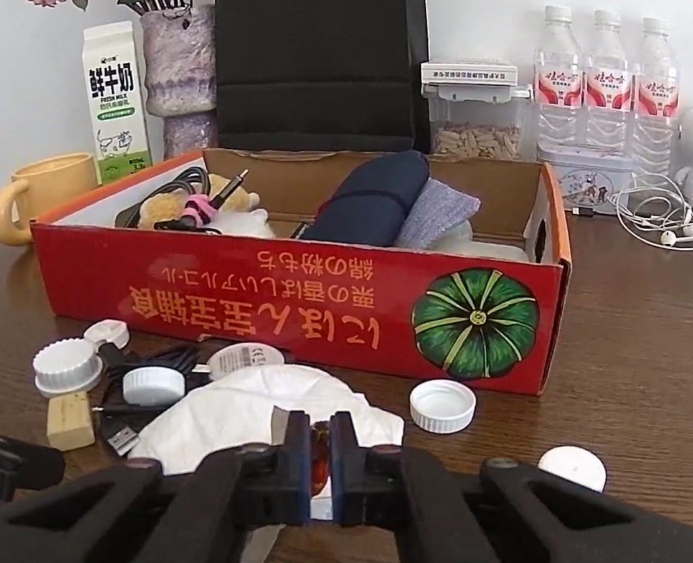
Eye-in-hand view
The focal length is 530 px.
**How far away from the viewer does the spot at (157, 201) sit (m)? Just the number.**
0.388

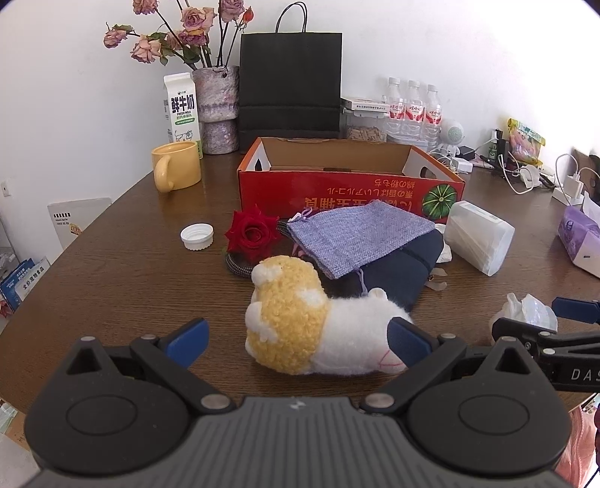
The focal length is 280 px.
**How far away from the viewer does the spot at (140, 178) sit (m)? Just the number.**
0.837

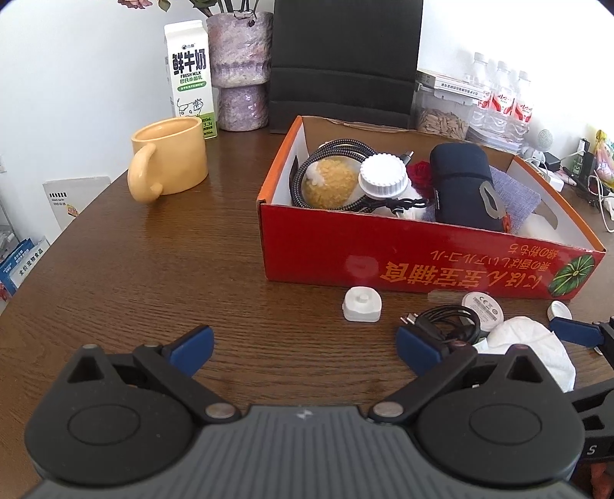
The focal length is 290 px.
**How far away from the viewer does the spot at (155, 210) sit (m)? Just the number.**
0.298

